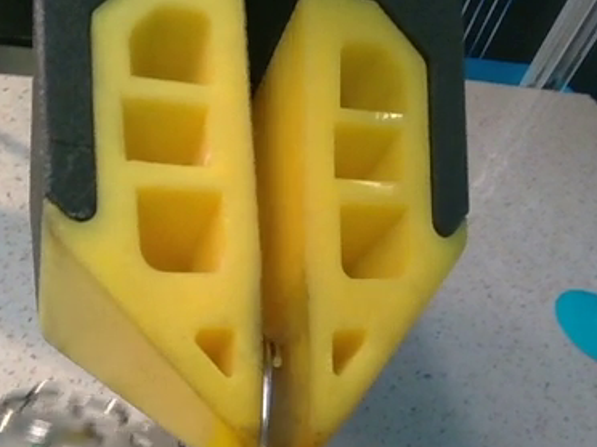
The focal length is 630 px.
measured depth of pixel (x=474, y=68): 32.5 in
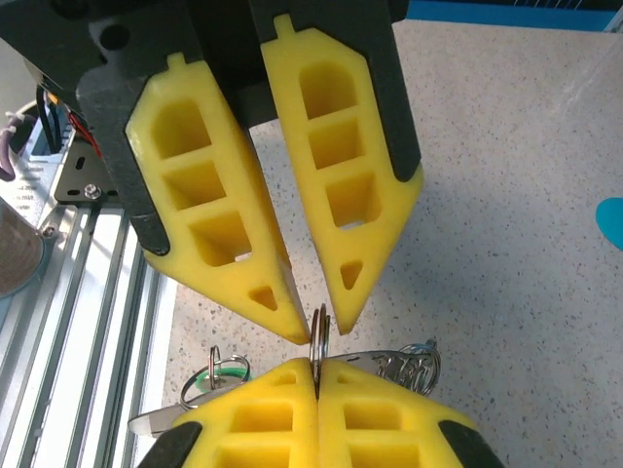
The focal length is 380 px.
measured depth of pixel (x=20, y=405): 10.5 in
